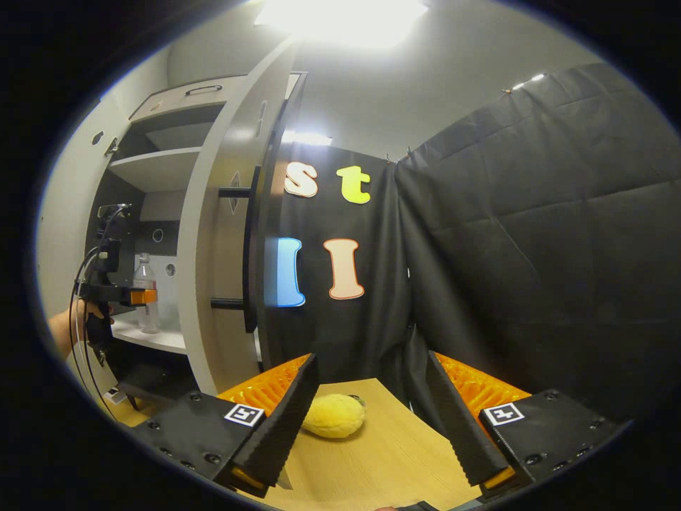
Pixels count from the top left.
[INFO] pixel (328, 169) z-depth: 1.08m
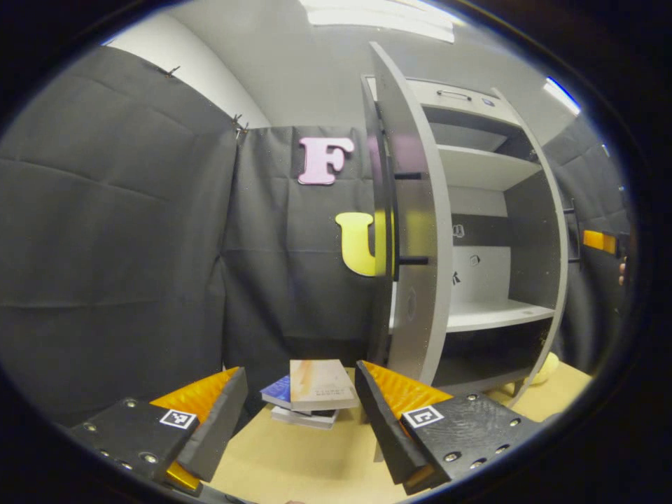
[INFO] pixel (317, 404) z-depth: 0.48m
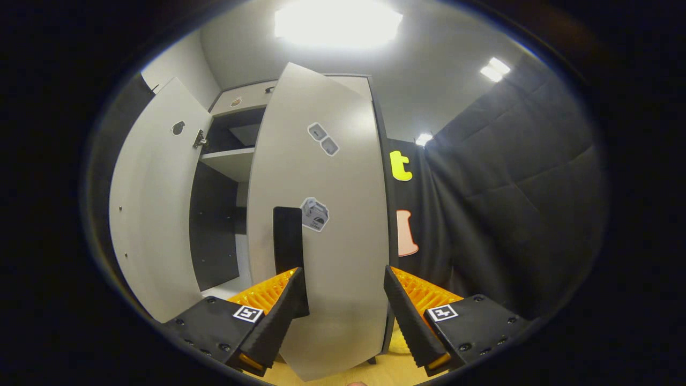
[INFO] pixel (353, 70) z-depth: 1.05m
